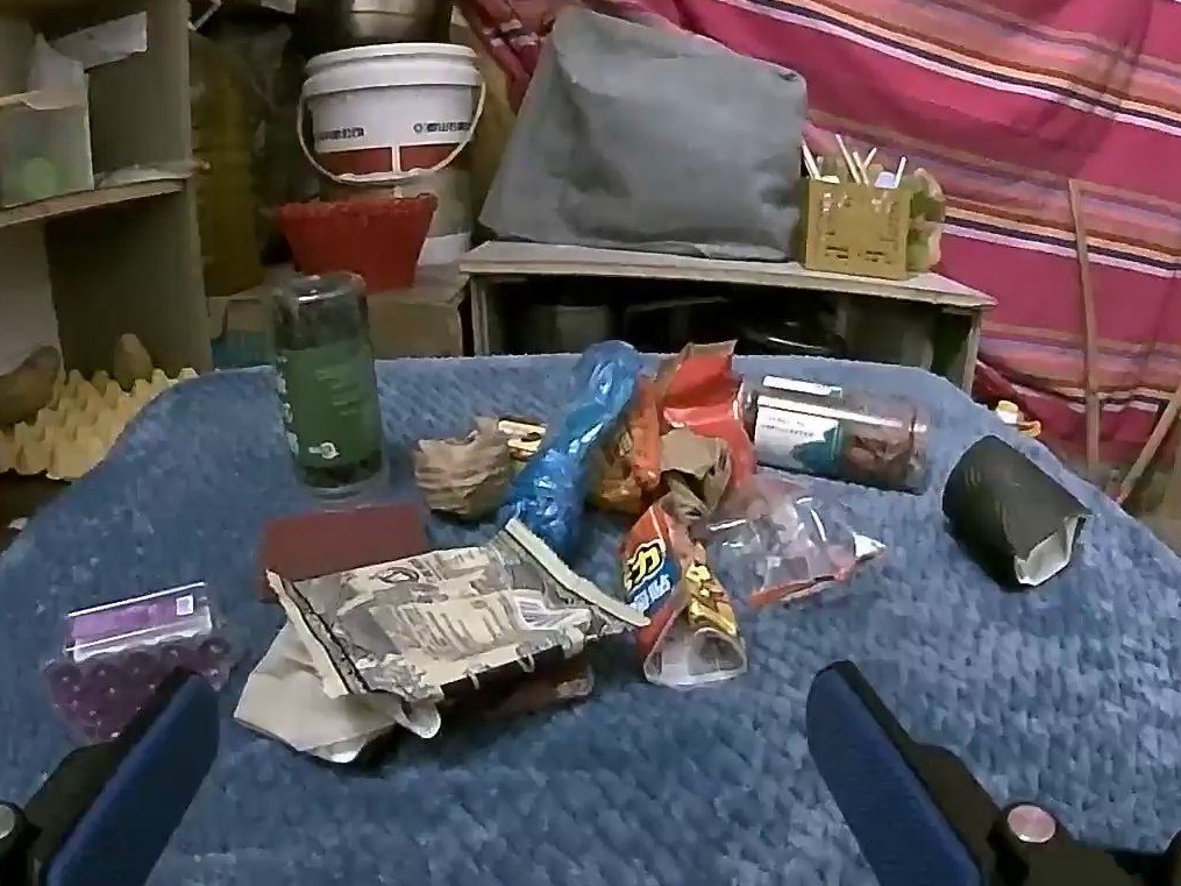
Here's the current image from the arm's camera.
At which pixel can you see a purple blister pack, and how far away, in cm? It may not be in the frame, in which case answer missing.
(136, 650), 27 centimeters
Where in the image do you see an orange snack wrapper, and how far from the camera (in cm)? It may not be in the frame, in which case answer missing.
(653, 587), 30 centimeters
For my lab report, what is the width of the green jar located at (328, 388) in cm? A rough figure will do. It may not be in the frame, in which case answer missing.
5
